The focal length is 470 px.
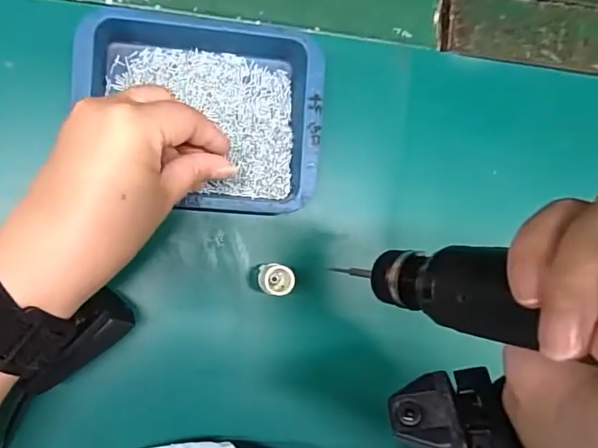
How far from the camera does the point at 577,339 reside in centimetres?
13.3

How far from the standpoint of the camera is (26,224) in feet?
0.692

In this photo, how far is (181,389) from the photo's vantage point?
342mm

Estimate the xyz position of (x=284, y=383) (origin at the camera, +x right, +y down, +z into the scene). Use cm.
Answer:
(-1.3, 12.7, 37.0)

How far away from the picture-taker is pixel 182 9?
32.6 cm

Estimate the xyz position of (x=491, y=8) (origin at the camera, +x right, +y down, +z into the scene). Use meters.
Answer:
(0.136, -0.156, 0.386)

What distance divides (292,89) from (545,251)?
22.7cm

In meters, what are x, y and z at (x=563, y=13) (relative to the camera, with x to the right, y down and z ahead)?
(0.194, -0.156, 0.405)

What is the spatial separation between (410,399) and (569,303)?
0.318ft

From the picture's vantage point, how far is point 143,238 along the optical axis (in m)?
0.235

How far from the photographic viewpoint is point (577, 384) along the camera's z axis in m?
0.162

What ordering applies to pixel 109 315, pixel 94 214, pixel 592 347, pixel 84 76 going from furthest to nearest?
pixel 84 76 → pixel 109 315 → pixel 94 214 → pixel 592 347

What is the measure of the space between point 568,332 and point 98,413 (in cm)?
29.1

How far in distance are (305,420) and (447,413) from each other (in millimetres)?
186

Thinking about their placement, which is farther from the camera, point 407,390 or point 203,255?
point 203,255

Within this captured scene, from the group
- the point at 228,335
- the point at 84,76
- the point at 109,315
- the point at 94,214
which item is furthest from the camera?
the point at 228,335

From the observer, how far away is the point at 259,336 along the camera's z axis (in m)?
0.369

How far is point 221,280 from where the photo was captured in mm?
357

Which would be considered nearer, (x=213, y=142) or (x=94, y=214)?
(x=94, y=214)

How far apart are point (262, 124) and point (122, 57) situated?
10.3 centimetres

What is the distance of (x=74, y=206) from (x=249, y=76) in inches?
6.57

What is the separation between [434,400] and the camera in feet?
0.681

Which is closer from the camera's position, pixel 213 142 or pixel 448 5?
pixel 213 142
